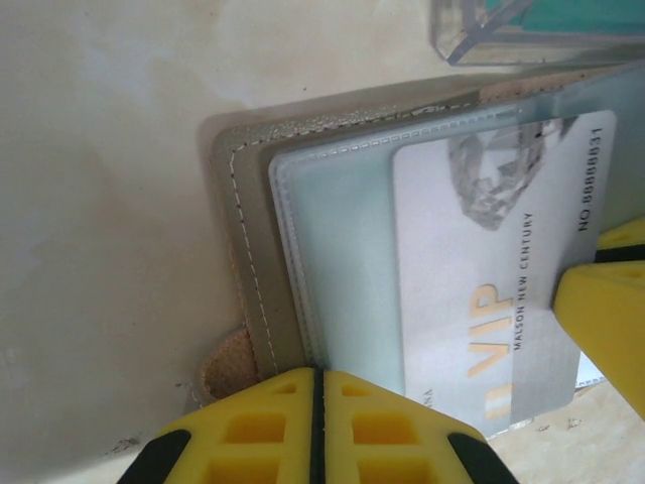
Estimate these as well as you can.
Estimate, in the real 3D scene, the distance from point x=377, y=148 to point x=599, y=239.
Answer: ~7.1 centimeters
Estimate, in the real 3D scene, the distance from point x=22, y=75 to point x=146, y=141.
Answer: ~2.0 centimeters
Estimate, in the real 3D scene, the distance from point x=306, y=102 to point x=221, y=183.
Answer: ~2.3 centimeters
